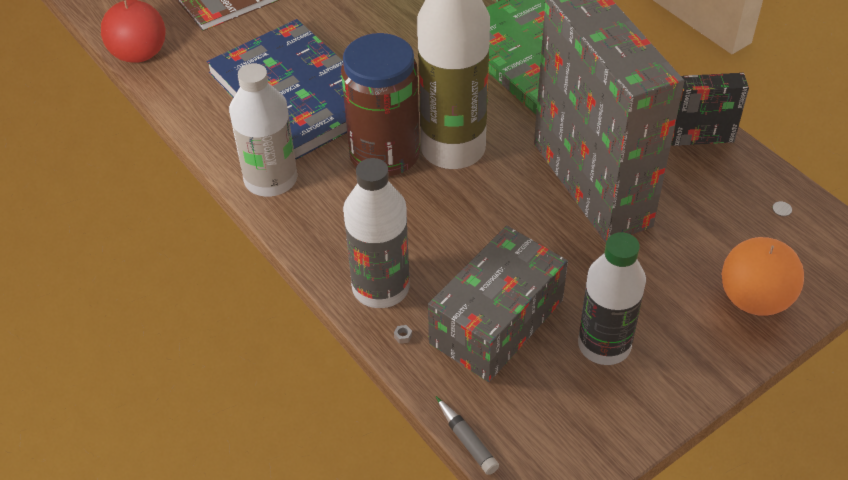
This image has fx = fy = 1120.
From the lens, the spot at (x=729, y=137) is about 130 centimeters away.
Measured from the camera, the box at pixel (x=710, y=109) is 126 centimeters away.
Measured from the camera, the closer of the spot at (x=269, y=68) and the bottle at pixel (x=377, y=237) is the bottle at pixel (x=377, y=237).
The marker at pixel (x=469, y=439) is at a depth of 104 centimeters.
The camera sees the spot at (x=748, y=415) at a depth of 214 centimeters.
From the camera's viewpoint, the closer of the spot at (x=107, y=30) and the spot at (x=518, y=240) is the spot at (x=518, y=240).
